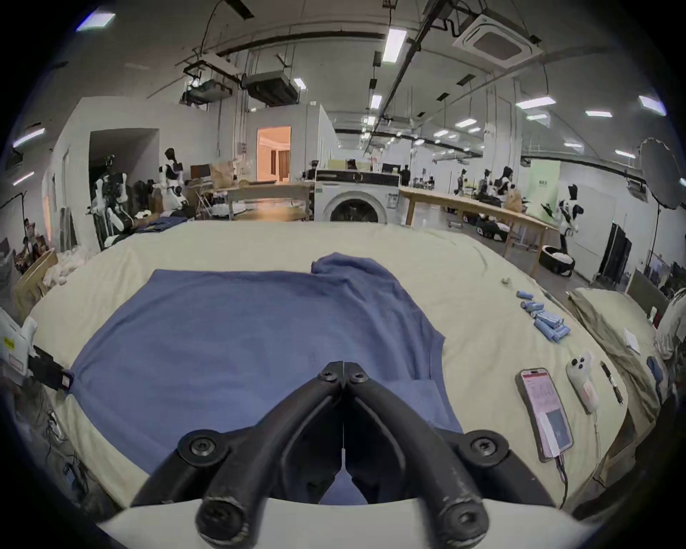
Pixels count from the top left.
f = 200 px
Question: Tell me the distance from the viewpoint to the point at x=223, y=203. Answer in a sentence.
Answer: The point at x=223, y=203 lies at roughly 134.1 inches from the camera.

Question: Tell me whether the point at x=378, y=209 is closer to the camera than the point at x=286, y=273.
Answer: no

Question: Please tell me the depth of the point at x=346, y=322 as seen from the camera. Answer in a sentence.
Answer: From the lens, the point at x=346, y=322 is about 13.1 inches away.

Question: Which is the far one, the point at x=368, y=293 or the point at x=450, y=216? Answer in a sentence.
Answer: Of the point at x=368, y=293 and the point at x=450, y=216, the camera is farther from the point at x=450, y=216.

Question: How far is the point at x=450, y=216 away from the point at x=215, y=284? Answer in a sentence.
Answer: The Euclidean distance from the point at x=450, y=216 to the point at x=215, y=284 measures 231.6 inches.

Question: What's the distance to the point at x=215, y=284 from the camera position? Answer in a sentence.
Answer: The distance between the lens and the point at x=215, y=284 is 15.5 inches.

